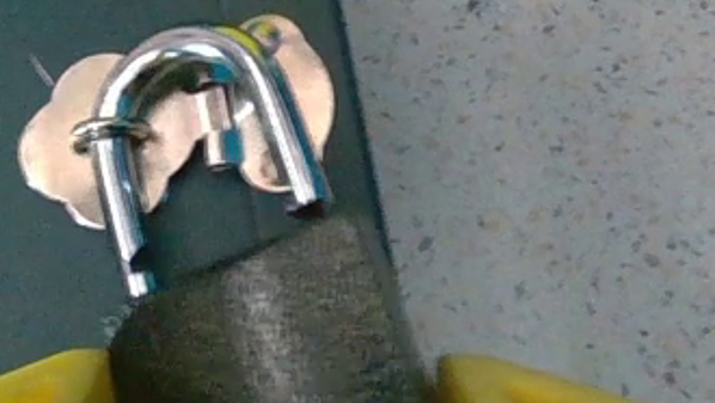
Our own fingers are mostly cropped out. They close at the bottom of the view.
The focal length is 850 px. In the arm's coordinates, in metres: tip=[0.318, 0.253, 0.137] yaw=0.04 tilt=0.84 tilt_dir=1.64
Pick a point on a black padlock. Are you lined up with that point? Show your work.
Black padlock: at (271, 386)
Spot straight below the gripper: (275, 397)
Error right in the picture: about 0.000 m
Error up in the picture: about 0.000 m
Picture right, in the arm's axes = (cos(yaw), sin(yaw)) = (cos(0.04), sin(0.04)) = (0.999, 0.040)
Picture up, in the arm's axes = (-sin(yaw), cos(yaw)) = (-0.040, 0.999)
Move = error right * picture right + error up * picture up = 0.000 * (0.999, 0.040) + 0.000 * (-0.040, 0.999) = (0.000, 0.000) m
New position = tip + move = (0.318, 0.253) + (0.000, 0.000) = (0.318, 0.253) m
Length of the move = sqrt(0.000^2 + 0.000^2) = 0.000 m
Lined up (within 0.02 m)? 0.000 < 0.02, so yes
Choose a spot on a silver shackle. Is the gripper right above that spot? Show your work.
Silver shackle: at (269, 98)
Spot straight below the gripper: (275, 397)
Error right in the picture: about -0.001 m
Error up in the picture: about 0.032 m
Picture right, in the arm's axes = (cos(yaw), sin(yaw)) = (cos(0.04), sin(0.04)) = (0.999, 0.040)
Picture up, in the arm's axes = (-sin(yaw), cos(yaw)) = (-0.040, 0.999)
Move = error right * picture right + error up * picture up = -0.001 * (0.999, 0.040) + 0.032 * (-0.040, 0.999) = (-0.002, 0.032) m
New position = tip + move = (0.318, 0.253) + (-0.002, 0.032) = (0.316, 0.285) m
Length of the move = sqrt((-0.002)^2 + 0.032^2) = 0.032 m
Lined up (within 0.02 m)? 0.032 >= 0.02, so no
